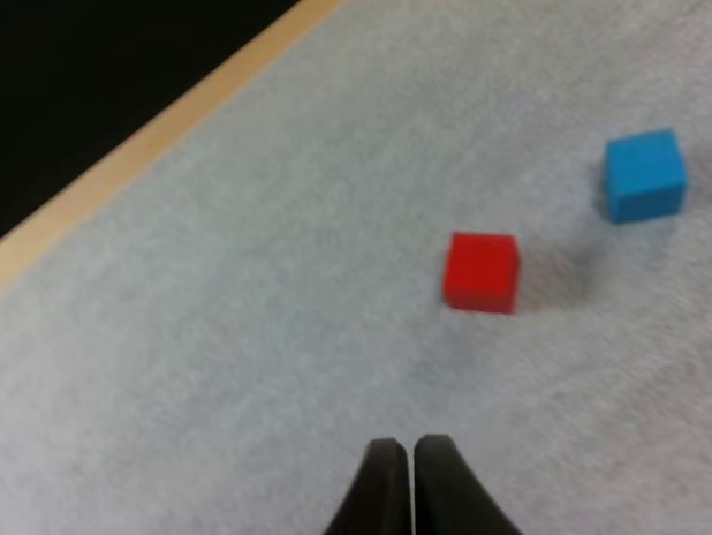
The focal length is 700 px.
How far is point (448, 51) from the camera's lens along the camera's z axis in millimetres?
554

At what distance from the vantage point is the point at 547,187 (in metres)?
0.476

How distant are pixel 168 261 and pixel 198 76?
0.186 m

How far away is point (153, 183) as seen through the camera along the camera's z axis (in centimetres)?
59.6

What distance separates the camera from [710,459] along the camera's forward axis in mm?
376

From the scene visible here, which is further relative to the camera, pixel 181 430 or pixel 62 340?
pixel 62 340

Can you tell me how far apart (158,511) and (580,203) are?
13.56 inches

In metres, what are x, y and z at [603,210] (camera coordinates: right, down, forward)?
(0.161, -0.037, 0.456)

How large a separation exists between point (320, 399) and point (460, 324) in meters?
0.105

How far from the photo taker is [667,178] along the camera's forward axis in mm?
409

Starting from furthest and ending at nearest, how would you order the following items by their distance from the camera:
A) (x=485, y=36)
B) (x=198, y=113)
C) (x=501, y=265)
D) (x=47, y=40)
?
(x=47, y=40), (x=198, y=113), (x=485, y=36), (x=501, y=265)

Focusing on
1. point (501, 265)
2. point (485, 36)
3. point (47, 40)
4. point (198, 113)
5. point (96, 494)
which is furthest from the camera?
point (47, 40)

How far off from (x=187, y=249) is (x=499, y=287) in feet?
0.853

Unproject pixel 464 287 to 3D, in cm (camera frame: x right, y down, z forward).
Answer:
(6.6, 1.2, 42.1)

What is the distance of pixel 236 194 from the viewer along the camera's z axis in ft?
1.847

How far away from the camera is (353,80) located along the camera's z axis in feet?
1.882

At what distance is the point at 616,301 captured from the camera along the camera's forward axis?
1.405ft

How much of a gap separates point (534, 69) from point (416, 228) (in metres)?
0.150

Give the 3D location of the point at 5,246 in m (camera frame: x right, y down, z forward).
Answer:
(-0.303, -0.018, 0.622)

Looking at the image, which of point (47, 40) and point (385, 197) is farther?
point (47, 40)

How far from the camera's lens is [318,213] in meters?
0.529

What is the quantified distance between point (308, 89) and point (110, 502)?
0.347 meters
